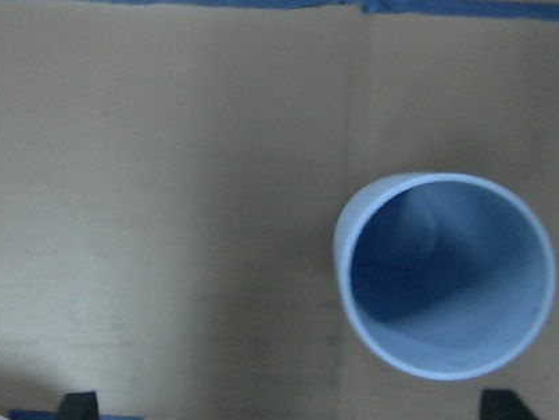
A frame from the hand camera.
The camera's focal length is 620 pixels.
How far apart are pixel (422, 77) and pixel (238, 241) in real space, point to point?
roughly 13.6 centimeters

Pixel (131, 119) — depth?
roughly 34.0 centimeters

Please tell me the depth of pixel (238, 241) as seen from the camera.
roughly 34.4 centimeters

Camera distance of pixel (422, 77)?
roughly 34.4 centimeters

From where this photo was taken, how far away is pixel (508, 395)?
roughly 14.6 centimeters

